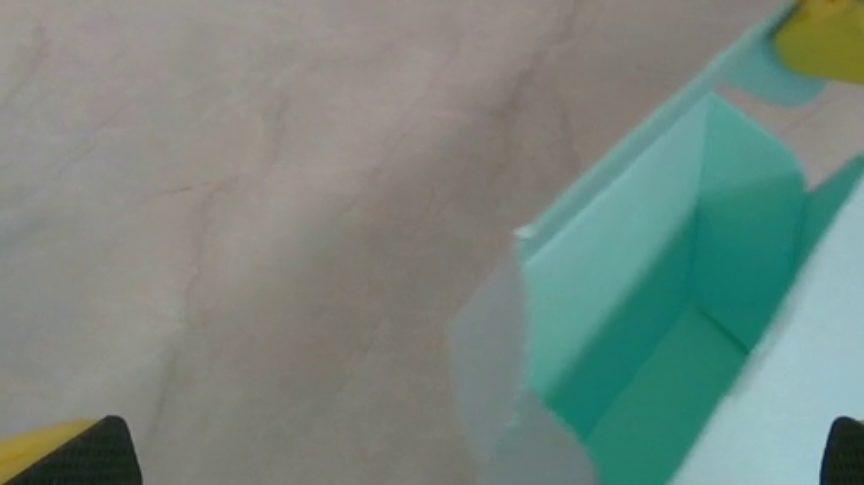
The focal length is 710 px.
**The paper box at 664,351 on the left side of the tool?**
nope

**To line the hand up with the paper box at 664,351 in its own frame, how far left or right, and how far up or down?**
right 7.8 centimeters / down 11.2 centimeters

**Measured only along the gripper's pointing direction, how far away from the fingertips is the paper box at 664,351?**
16.2 centimeters

